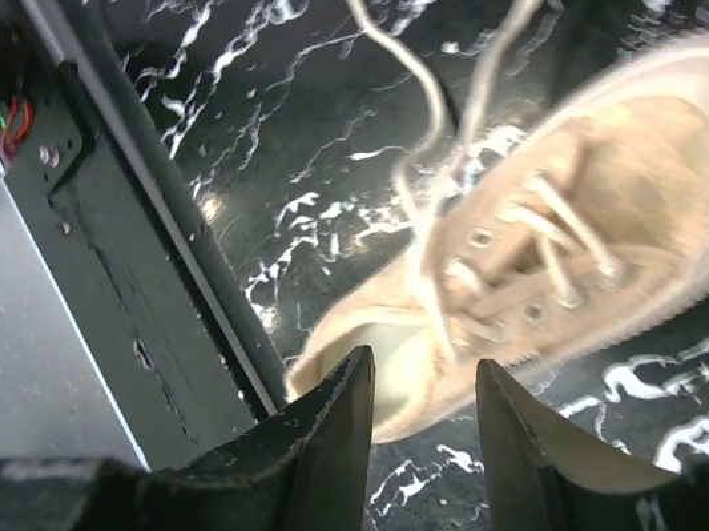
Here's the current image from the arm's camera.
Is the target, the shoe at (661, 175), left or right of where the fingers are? right
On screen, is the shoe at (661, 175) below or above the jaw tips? above
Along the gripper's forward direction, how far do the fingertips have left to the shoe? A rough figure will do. 0.08 m
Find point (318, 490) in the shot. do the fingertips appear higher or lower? higher
